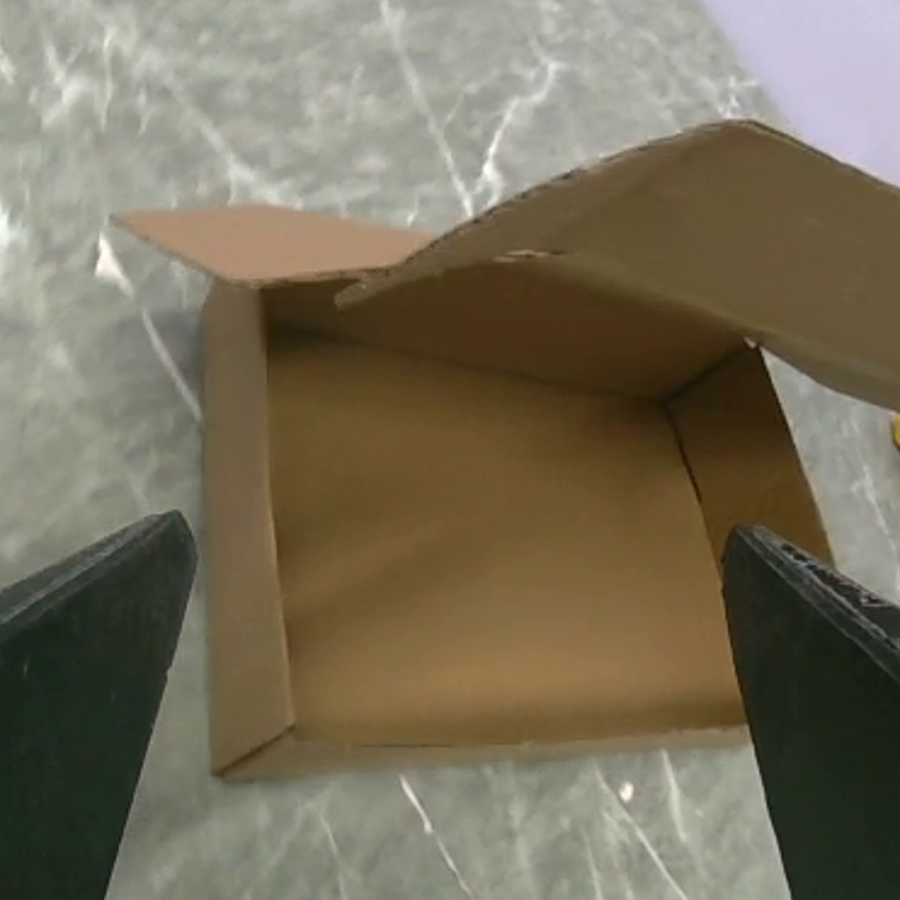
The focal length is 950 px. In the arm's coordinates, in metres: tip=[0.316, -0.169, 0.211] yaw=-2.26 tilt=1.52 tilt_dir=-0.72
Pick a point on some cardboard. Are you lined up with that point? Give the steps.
Cardboard: at (496, 437)
Going straight down, the gripper lands at: (144, 813)
Gap right in the image ≈ 0.120 m
Gap up in the image ≈ 0.182 m
Image right, in the arm's axes = (cos(yaw), sin(yaw)) = (cos(-2.26), sin(-2.26)) = (-0.636, -0.772)
Image up, in the arm's axes = (-sin(yaw), cos(yaw)) = (0.772, -0.636)
Move = gap right × image right + gap up × image up = 0.120 × (-0.636, -0.772) + 0.182 × (0.772, -0.636) = (0.064, -0.208) m
New position = tip + move = (0.316, -0.169) + (0.064, -0.208) = (0.380, -0.377) m
Length of the move = √(0.064² + (-0.208)²) = 0.218 m
Lined up (within 0.02 m)? 0.218 ≥ 0.02, so no
